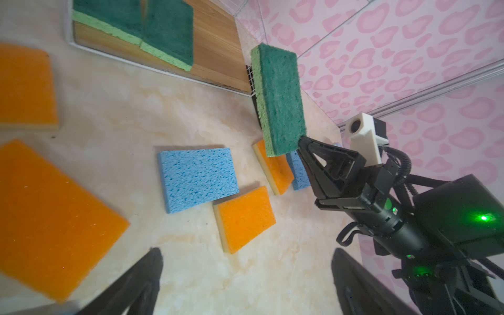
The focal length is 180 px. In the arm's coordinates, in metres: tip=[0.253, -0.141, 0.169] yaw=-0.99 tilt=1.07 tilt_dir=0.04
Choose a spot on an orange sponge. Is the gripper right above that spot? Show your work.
Orange sponge: pixel (60, 230)
Where the gripper would land: (146, 247)
Offset right in the picture ≈ -0.075 m
Offset up in the picture ≈ 0.016 m
Picture right, in the arm's axes = (cos(yaw), sin(yaw)) = (cos(-0.99), sin(-0.99)) = (0.549, -0.836)
Picture up, in the arm's axes = (-sin(yaw), cos(yaw)) = (0.836, 0.549)
Move = offset right · picture right + offset up · picture up = -0.075 · (0.549, -0.836) + 0.016 · (0.836, 0.549) = (-0.028, 0.071) m
New position = tip + move = (0.253, -0.141) + (-0.028, 0.071) = (0.225, -0.070) m
Length of the move = √((-0.028)² + 0.071²) = 0.076 m
Lined up (within 0.02 m)? 0.076 ≥ 0.02, so no
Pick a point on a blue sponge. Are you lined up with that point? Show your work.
Blue sponge: pixel (198, 176)
Where the gripper would land: (146, 247)
Offset right in the picture ≈ 0.049 m
Offset up in the picture ≈ 0.085 m
Picture right, in the arm's axes = (cos(yaw), sin(yaw)) = (cos(-0.99), sin(-0.99)) = (0.549, -0.836)
Picture up, in the arm's axes = (-sin(yaw), cos(yaw)) = (0.836, 0.549)
Move = offset right · picture right + offset up · picture up = 0.049 · (0.549, -0.836) + 0.085 · (0.836, 0.549) = (0.098, 0.006) m
New position = tip + move = (0.253, -0.141) + (0.098, 0.006) = (0.351, -0.135) m
Length of the move = √(0.098² + 0.006²) = 0.098 m
Lined up (within 0.02 m)? 0.098 ≥ 0.02, so no
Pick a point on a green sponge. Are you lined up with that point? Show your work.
Green sponge: pixel (273, 61)
Where the gripper would land: (146, 247)
Offset right in the picture ≈ 0.053 m
Offset up in the picture ≈ 0.181 m
Picture right, in the arm's axes = (cos(yaw), sin(yaw)) = (cos(-0.99), sin(-0.99)) = (0.549, -0.836)
Picture up, in the arm's axes = (-sin(yaw), cos(yaw)) = (0.836, 0.549)
Move = offset right · picture right + offset up · picture up = 0.053 · (0.549, -0.836) + 0.181 · (0.836, 0.549) = (0.180, 0.055) m
New position = tip + move = (0.253, -0.141) + (0.180, 0.055) = (0.433, -0.086) m
Length of the move = √(0.180² + 0.055²) = 0.188 m
Lined up (within 0.02 m)? 0.188 ≥ 0.02, so no
